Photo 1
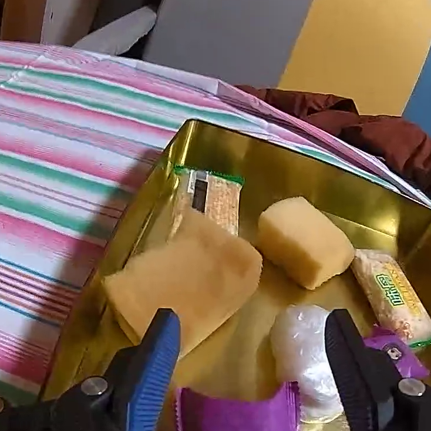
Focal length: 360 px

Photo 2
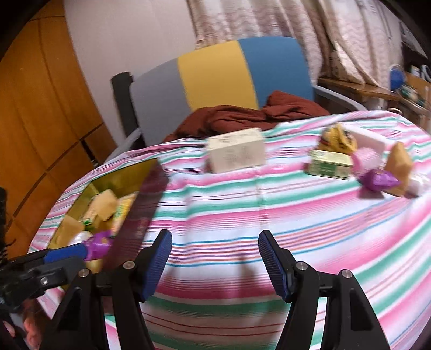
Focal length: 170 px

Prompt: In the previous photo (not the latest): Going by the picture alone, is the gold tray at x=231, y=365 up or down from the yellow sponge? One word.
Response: down

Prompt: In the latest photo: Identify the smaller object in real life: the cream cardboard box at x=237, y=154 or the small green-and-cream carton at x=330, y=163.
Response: small green-and-cream carton

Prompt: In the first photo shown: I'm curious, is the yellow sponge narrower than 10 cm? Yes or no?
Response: yes

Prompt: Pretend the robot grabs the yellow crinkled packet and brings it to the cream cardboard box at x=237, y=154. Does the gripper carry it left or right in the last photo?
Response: left

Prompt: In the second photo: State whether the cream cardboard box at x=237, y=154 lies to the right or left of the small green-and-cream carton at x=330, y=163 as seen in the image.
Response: left

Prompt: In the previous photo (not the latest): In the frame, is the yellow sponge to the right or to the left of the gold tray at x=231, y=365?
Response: right

